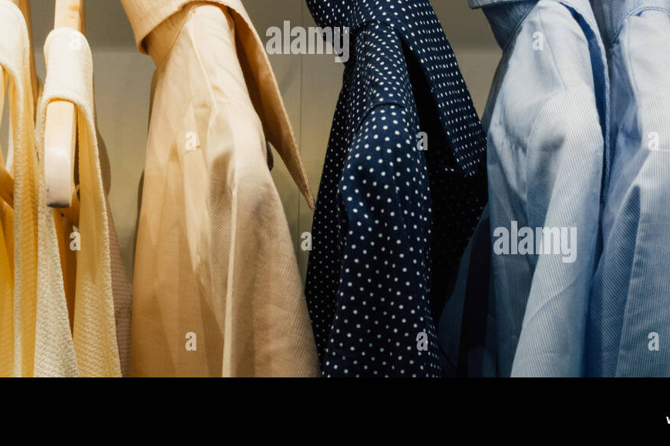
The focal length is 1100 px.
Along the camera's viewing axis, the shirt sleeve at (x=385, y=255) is 55.2cm out.
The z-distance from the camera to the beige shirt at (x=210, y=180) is 59.2cm.
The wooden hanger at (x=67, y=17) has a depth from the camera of 63.1cm.
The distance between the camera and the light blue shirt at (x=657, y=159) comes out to 56.3cm.
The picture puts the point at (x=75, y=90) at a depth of 56.6cm.
